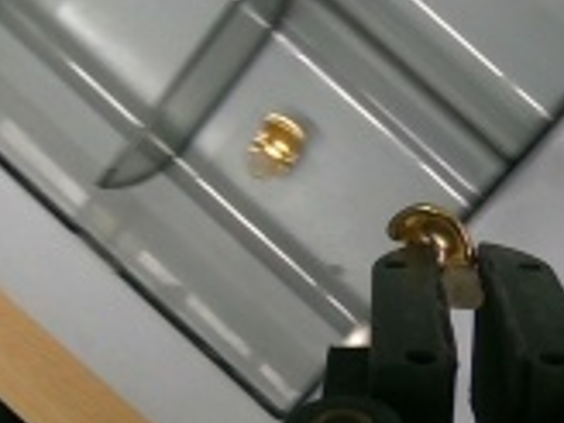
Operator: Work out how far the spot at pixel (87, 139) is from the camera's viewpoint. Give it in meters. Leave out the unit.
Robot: 0.189
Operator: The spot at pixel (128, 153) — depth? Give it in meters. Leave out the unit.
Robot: 0.186
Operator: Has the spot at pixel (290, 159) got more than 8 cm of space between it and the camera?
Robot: Yes.
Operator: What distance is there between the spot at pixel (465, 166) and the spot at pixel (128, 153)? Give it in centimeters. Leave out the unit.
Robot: 8.0
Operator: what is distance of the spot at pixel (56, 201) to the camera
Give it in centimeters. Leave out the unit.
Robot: 19.3
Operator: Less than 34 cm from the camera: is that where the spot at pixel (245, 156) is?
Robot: Yes.
